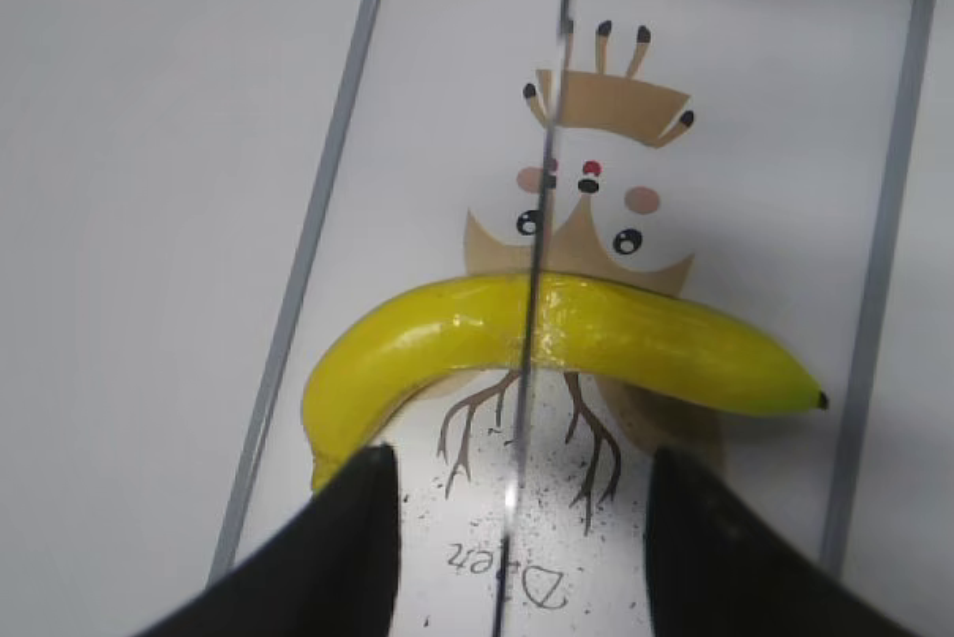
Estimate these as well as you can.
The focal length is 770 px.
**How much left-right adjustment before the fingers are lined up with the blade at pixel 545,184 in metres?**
Best guess: 0.010 m to the right.

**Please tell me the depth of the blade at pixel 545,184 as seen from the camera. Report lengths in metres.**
Its depth is about 0.299 m.

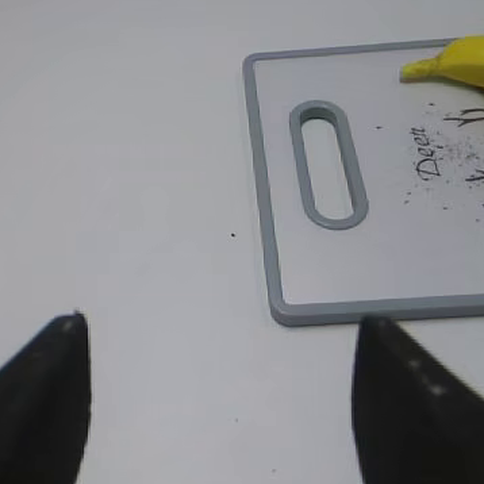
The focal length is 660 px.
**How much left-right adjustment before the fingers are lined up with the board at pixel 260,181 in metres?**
Best guess: 0.029 m to the right.

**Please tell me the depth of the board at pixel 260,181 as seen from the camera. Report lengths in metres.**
Its depth is about 0.432 m.

